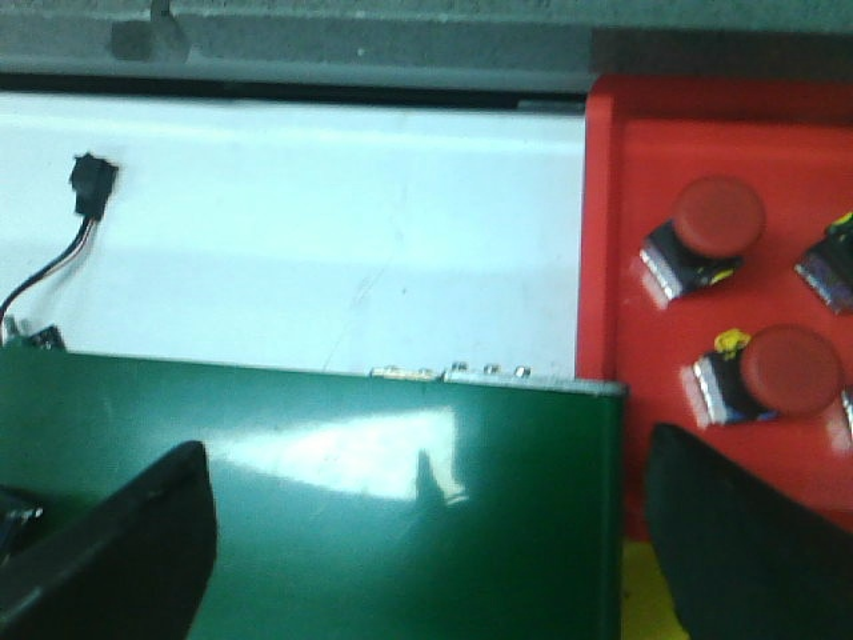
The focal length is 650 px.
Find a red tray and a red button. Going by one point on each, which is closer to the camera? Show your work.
Red tray: pixel (661, 134), depth ≈ 37.7 cm
Red button: pixel (717, 214), depth ≈ 28.5 cm
Depths: 28.5 < 37.7
Answer: red button
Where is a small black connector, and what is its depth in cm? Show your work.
Pixel: (93, 176)
Edge pixels: (80, 214), (99, 158)
Size in the image = √((99 - 80)² + (214 - 158)²) = 59 px
Actual size ≈ 3.6 cm
Depth = focal length × actual size / size in the image = 650 × 3.6 / 59 = 39.7 cm
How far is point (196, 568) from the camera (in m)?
0.105
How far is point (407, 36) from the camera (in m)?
0.323
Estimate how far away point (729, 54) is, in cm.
30.9
